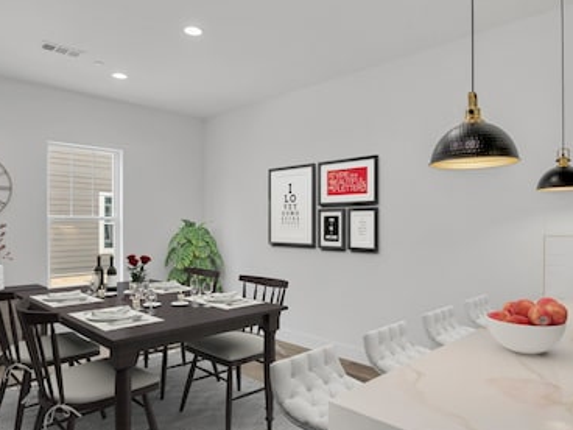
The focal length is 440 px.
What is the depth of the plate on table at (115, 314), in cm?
268.8
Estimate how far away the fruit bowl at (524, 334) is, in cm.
160.4
